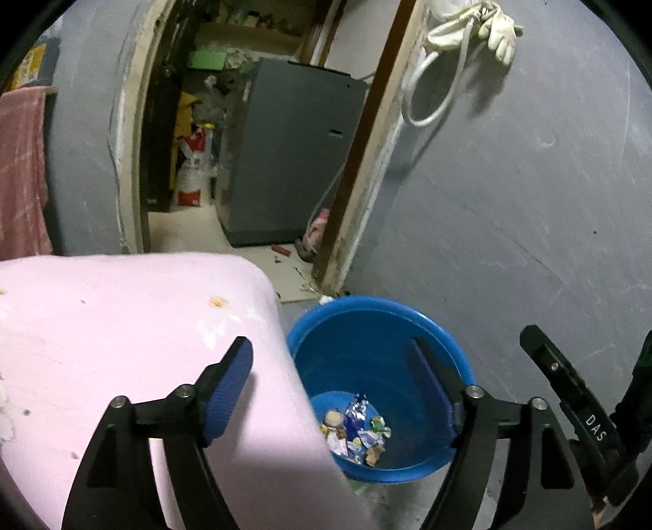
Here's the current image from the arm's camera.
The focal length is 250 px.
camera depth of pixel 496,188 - 50.0 cm
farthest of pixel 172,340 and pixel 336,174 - Pixel 336,174
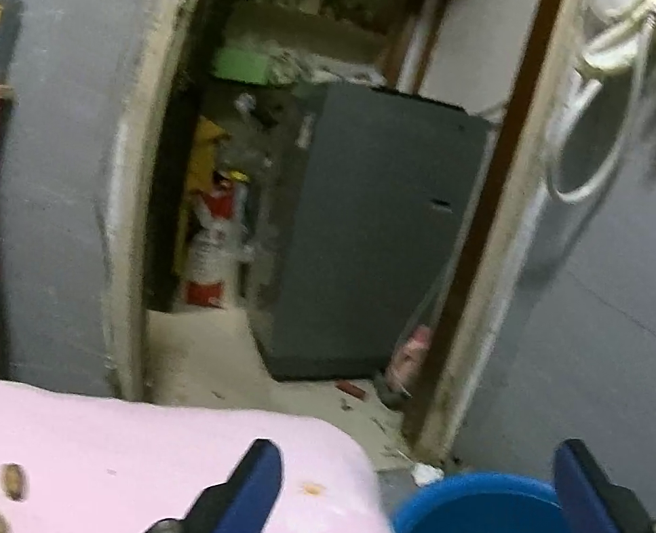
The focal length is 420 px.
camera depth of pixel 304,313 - 114.2 cm
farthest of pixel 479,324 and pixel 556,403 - Pixel 479,324
